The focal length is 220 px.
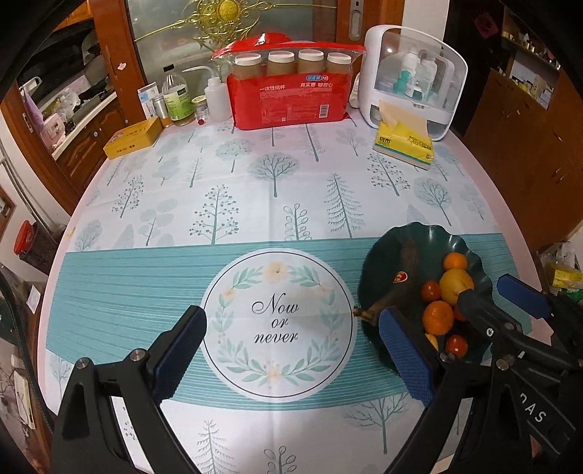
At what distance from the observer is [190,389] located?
219 mm

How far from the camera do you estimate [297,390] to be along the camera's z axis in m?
0.22

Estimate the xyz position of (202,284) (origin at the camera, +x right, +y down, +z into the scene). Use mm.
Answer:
(-122, 52, 293)

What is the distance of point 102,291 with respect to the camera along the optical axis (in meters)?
0.28

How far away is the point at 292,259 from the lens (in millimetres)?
311

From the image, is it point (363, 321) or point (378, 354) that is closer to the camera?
point (378, 354)

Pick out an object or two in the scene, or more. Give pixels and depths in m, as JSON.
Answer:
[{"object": "tablecloth", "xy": [254, 190], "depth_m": 0.380}]

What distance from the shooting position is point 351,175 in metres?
0.40

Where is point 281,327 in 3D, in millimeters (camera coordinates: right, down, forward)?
(-11, 99, 264)

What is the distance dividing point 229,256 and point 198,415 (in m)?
0.23

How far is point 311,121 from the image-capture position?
0.50m

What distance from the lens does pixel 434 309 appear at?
0.23 meters

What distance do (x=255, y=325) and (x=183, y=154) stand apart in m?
0.42

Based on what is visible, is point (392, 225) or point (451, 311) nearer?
point (451, 311)

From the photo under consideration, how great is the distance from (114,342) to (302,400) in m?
0.28

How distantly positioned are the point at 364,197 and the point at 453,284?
210 mm

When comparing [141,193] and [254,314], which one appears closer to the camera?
[254,314]

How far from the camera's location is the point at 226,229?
1.109ft
